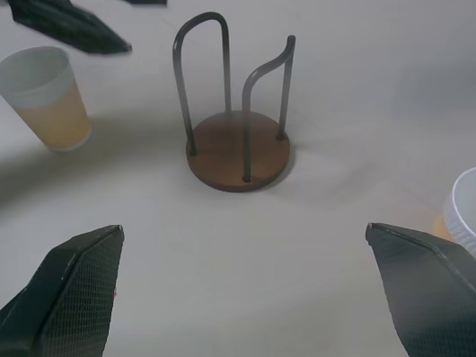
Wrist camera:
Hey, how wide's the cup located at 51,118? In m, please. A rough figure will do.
0.07 m
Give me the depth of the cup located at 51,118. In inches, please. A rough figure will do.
14 in
